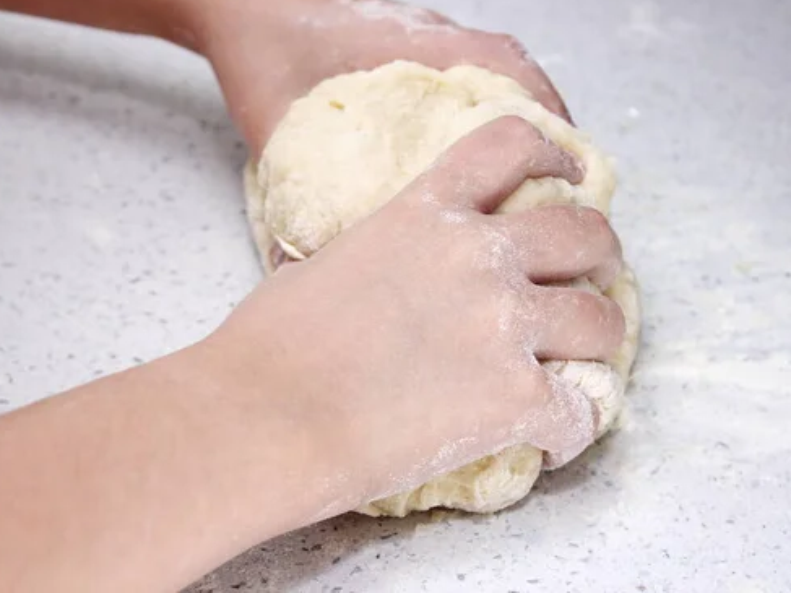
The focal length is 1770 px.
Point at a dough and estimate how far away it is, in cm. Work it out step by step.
Position in the image: (372, 169)
Edges: (340, 78), (541, 465)
Apparent size = √((541 - 340)² + (465 - 78)²) = 436 px
Actual size ≈ 14.8 cm
Depth = focal length × actual size / apparent size = 1770 × 14.8 / 436 = 60.1 cm
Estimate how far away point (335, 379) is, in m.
0.521
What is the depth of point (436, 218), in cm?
54.6
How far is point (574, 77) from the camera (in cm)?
76.6
